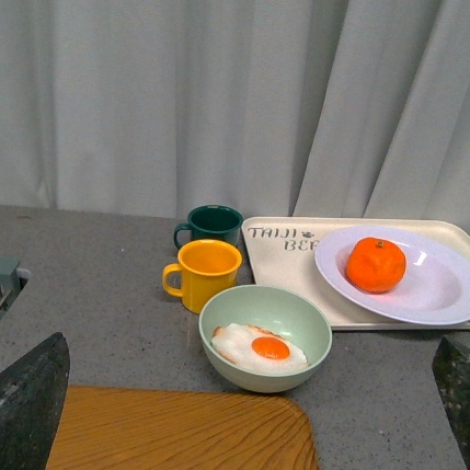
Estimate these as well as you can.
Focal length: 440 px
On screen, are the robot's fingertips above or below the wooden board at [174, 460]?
above
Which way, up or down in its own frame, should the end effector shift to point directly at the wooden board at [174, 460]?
down
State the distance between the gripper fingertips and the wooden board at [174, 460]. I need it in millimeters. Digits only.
304
